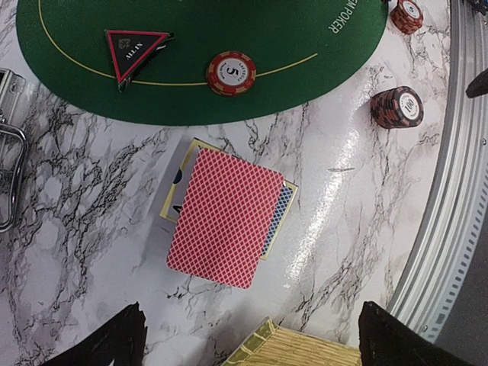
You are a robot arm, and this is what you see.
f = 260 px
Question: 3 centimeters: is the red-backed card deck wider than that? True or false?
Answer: true

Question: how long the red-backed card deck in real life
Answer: 8.7 centimeters

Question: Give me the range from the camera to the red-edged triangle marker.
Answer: 18.7 centimeters

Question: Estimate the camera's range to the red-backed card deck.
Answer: 17.7 centimeters

